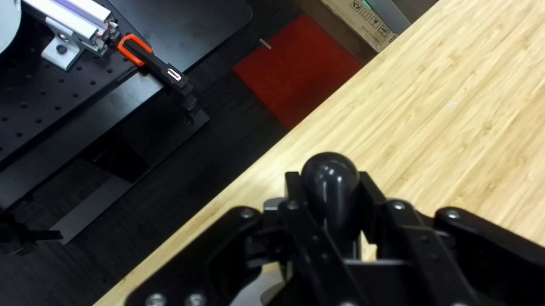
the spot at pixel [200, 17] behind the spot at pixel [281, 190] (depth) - 19.7cm
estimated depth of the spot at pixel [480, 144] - 31.2cm
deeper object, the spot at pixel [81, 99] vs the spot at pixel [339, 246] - the spot at pixel [81, 99]
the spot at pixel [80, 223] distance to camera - 106.3cm
